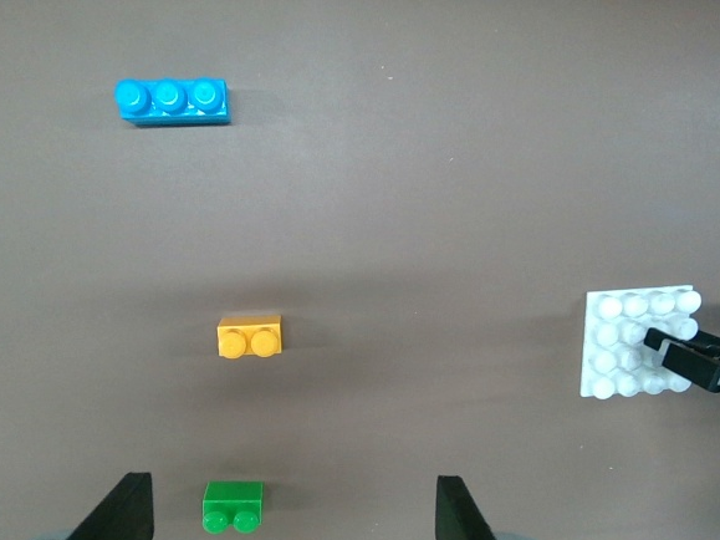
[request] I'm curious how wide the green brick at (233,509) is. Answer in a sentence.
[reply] Side to side, the width of the green brick at (233,509) is about 64mm.
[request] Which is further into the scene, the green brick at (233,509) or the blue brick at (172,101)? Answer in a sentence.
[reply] Of the green brick at (233,509) and the blue brick at (172,101), the more distant from the viewpoint is the green brick.
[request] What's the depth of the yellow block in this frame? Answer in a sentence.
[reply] From where the picture was taken, the yellow block is about 480mm away.
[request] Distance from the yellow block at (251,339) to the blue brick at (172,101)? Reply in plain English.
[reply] Straight-line distance, the blue brick at (172,101) to the yellow block: 229mm.
